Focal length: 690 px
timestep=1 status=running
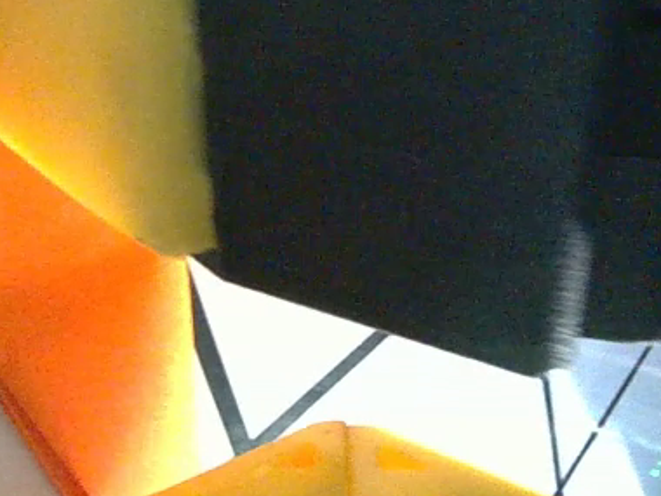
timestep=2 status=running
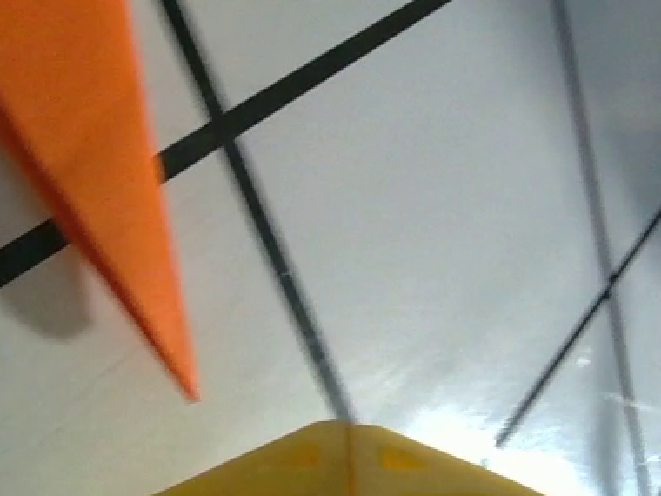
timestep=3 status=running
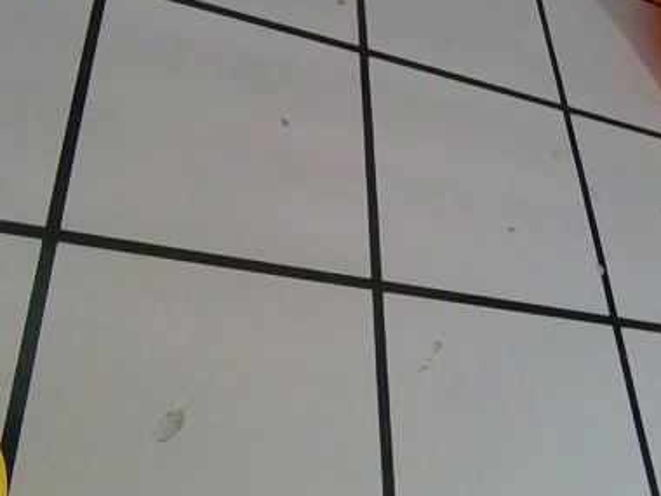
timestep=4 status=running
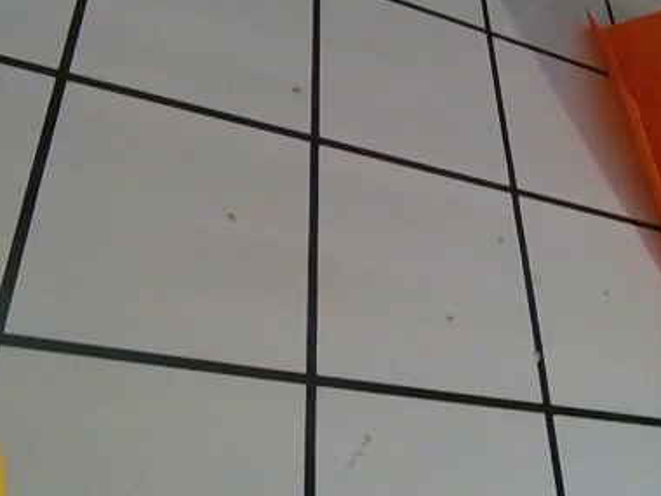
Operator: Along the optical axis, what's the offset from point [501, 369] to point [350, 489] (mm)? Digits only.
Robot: -45
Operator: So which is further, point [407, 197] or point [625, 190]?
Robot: point [625, 190]
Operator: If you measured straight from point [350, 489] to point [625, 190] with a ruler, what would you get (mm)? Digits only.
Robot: 220
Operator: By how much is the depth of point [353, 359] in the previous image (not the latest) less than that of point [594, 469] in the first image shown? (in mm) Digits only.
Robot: 36
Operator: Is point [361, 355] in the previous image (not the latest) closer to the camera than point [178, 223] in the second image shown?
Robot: No
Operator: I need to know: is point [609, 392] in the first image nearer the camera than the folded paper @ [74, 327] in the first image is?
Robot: No
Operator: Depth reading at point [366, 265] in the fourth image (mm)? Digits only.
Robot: 265
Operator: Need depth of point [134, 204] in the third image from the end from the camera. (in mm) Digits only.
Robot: 88
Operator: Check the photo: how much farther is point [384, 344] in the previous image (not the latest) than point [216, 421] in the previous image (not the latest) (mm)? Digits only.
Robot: 30
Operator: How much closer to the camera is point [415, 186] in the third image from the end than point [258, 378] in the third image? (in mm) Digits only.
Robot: 64
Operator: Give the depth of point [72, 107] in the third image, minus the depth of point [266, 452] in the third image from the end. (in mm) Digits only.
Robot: 124
